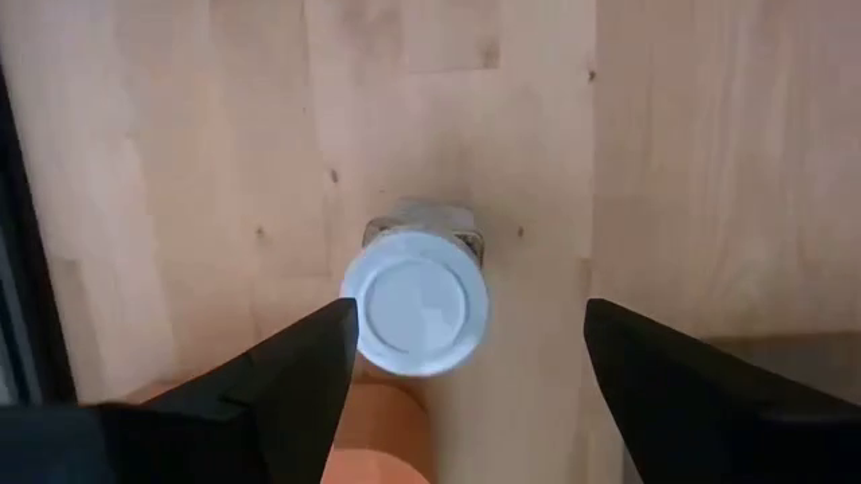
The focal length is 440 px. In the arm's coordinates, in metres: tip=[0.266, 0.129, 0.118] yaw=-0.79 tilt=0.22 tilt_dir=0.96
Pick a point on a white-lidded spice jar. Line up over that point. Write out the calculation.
White-lidded spice jar: at (413, 299)
Where the gripper would land: (471, 302)
Error right in the image ~ -0.017 m
Error up in the image ~ 0.001 m
Image right, in the arm's axes = (cos(yaw), sin(yaw)) = (cos(-0.79), sin(-0.79)) = (0.704, -0.710)
Image up, in the arm's axes = (-sin(yaw), cos(yaw)) = (0.710, 0.704)
Move = error right * image right + error up * image up = -0.017 * (0.704, -0.710) + 0.001 * (0.710, 0.704) = (-0.011, 0.013) m
Target = tip + move = (0.266, 0.129) + (-0.011, 0.013) = (0.255, 0.142) m
Distance to move = sqrt((-0.011)**2 + 0.013**2) = 0.017 m
Already lined up (within 0.02 m)? 0.017 < 0.02, so yes
